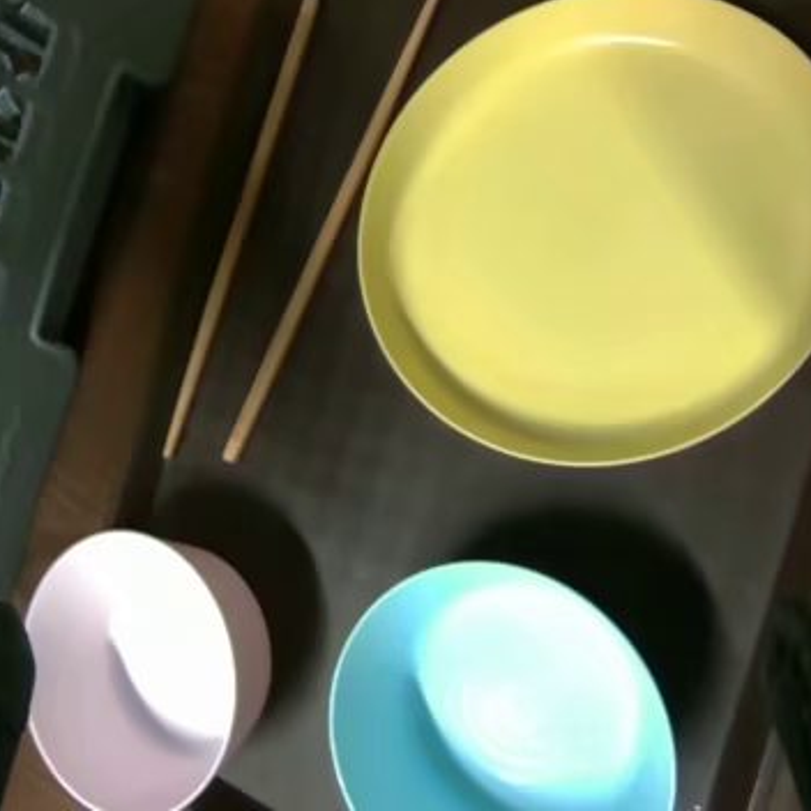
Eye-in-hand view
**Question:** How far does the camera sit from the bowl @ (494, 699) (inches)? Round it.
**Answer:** About 12 in

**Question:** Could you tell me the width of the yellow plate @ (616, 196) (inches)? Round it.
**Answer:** About 7 in

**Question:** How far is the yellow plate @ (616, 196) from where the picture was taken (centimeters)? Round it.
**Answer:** About 30 cm

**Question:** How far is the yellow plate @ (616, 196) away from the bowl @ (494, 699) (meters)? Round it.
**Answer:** About 0.21 m

